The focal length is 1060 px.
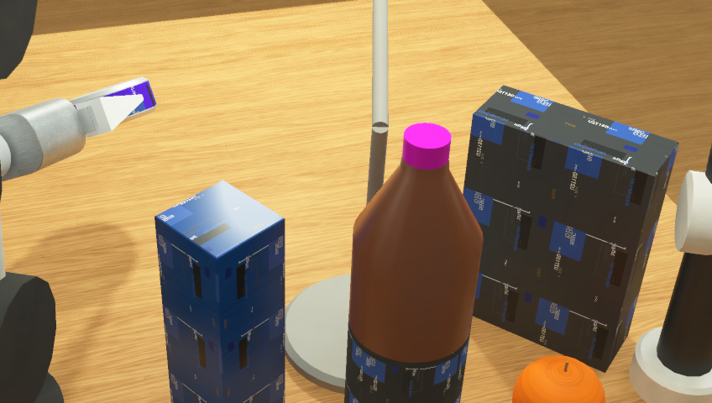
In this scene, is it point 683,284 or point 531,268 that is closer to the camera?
point 683,284

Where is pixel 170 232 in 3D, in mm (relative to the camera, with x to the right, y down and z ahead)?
(-135, 22, 766)

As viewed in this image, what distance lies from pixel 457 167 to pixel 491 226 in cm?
27.3

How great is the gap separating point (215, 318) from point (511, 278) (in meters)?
0.29

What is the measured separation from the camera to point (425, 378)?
0.73 m

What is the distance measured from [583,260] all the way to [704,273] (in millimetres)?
101

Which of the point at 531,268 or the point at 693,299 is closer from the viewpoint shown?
the point at 693,299

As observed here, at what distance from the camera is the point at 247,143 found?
1211 mm

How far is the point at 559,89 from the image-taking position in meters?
1.34

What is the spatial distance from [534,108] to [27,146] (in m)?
0.42

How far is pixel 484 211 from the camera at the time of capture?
3.016ft

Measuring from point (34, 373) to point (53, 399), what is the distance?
0.06 m

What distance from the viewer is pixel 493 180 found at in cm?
89.7

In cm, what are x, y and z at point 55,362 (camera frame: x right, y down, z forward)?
(-26.2, 14.0, 92.1)

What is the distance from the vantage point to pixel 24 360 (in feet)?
2.52

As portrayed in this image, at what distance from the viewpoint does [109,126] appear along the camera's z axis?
90.6 cm

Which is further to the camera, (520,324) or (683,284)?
(520,324)

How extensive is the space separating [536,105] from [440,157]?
256 millimetres

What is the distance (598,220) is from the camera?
86.0 cm

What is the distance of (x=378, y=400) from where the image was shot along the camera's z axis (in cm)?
75.1

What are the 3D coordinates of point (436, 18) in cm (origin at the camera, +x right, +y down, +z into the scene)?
(11.3, -25.9, 149.0)
